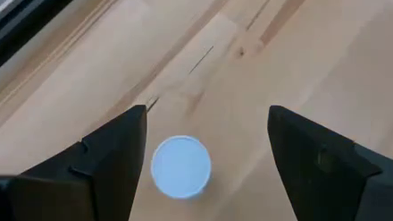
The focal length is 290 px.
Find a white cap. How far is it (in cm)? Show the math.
Pixel: (181, 166)
Edges: (180, 135), (180, 198)
Span in pixels = 198 - 135 = 63 px
True span ≈ 2.6 cm
Depth = focal length × true span / span in pixels = 290 × 2.6 / 63 = 12.0 cm
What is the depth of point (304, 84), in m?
0.195
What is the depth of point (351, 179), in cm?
6.3
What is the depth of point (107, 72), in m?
0.208
